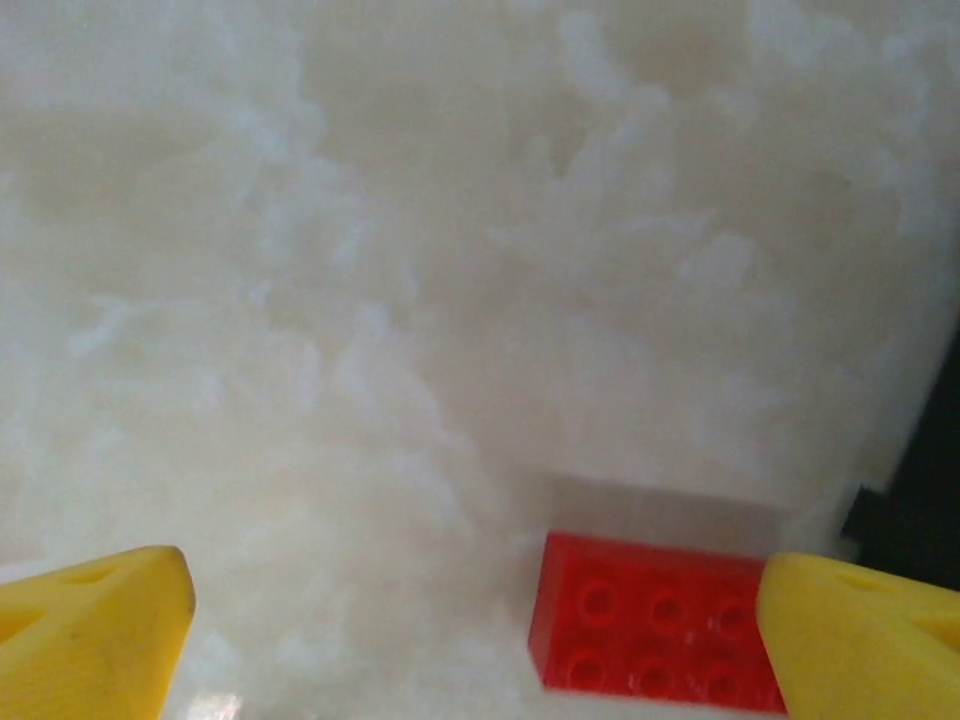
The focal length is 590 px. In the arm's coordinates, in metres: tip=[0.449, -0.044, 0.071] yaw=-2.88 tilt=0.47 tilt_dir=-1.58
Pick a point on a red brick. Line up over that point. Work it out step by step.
Red brick: pixel (653, 638)
Going straight down, the gripper lands at: (445, 499)
Error right in the picture ≈ 0.046 m
Error up in the picture ≈ -0.029 m
Picture right, in the arm's axes = (cos(yaw), sin(yaw)) = (cos(-2.88), sin(-2.88)) = (-0.966, -0.259)
Picture up, in the arm's axes = (-sin(yaw), cos(yaw)) = (0.259, -0.966)
Move = error right * picture right + error up * picture up = 0.046 * (-0.966, -0.259) + (-0.029) * (0.259, -0.966) = (-0.052, 0.016) m
New position = tip + move = (0.449, -0.044) + (-0.052, 0.016) = (0.397, -0.028) m
Distance to move = sqrt((-0.052)^2 + 0.016^2) = 0.054 m
Lined up to begin with (within 0.02 m)? 0.054 >= 0.02, so no
